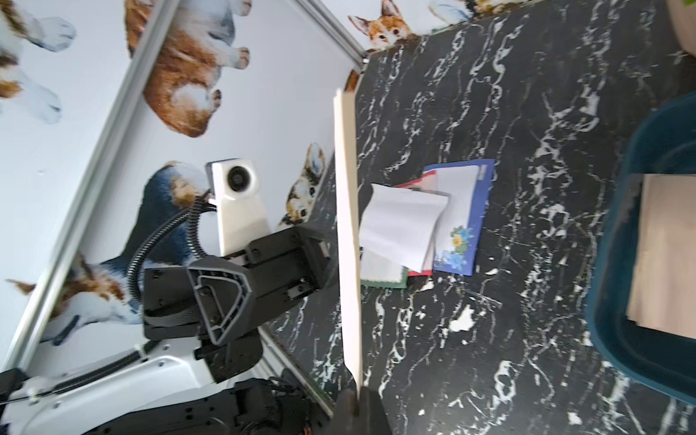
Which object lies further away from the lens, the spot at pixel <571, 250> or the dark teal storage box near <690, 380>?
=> The spot at pixel <571, 250>
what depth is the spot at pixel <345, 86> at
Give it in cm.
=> Around 84.9 cm
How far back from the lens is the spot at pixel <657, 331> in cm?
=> Around 26.3 cm
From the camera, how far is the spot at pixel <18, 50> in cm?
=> Around 51.1 cm
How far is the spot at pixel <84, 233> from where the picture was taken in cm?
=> Around 58.6 cm
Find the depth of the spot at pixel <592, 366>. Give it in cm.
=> Around 29.1 cm
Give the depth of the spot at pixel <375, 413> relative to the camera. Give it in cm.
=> Around 7.8 cm
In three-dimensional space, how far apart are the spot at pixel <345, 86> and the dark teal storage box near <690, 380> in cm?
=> Around 82.2 cm
